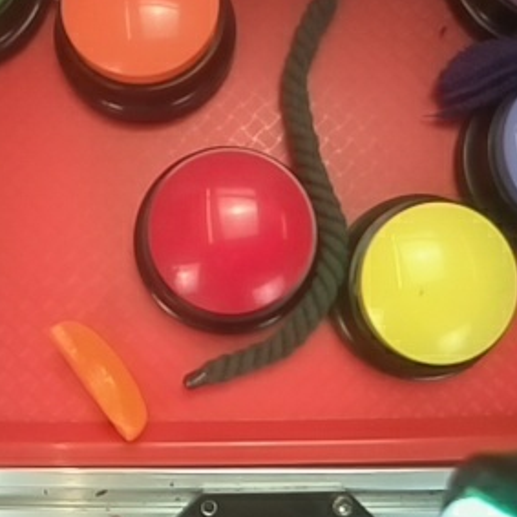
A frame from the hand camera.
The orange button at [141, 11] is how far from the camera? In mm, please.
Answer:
258 millimetres
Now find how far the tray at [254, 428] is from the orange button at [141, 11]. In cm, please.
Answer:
19.4 centimetres
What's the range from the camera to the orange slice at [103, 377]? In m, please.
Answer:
0.263 metres
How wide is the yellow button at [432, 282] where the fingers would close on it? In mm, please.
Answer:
73 millimetres
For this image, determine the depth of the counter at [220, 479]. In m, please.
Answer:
0.283 metres
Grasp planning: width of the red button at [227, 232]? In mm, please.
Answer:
78 millimetres
